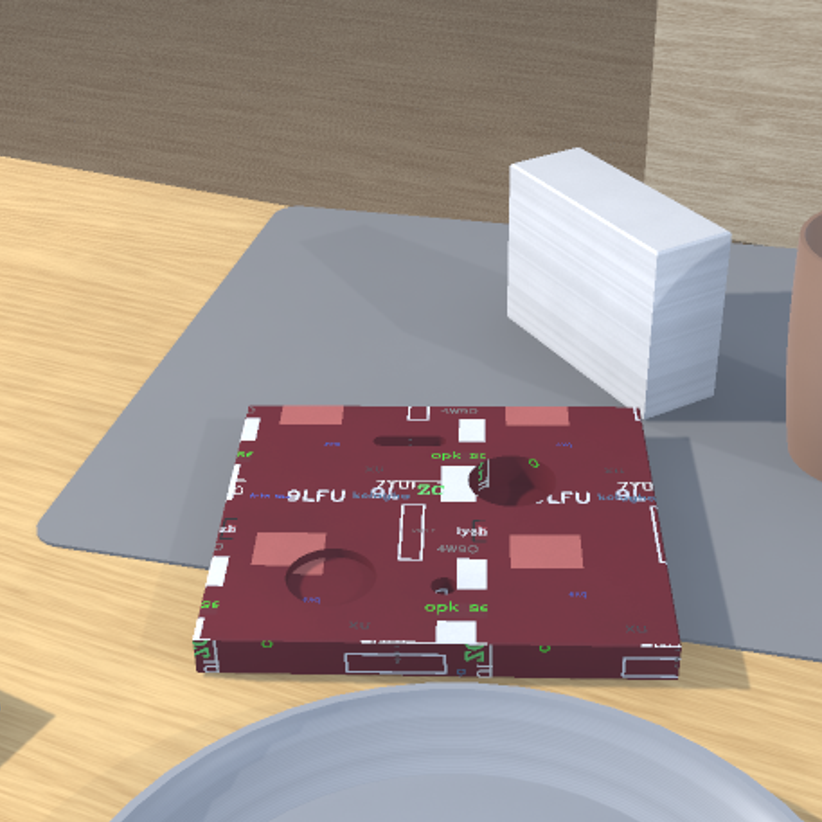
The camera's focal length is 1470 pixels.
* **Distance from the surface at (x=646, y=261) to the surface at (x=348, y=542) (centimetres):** 13.2
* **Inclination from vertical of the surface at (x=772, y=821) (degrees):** 44
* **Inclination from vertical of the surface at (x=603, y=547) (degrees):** 90
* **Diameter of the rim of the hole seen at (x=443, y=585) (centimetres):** 0.7
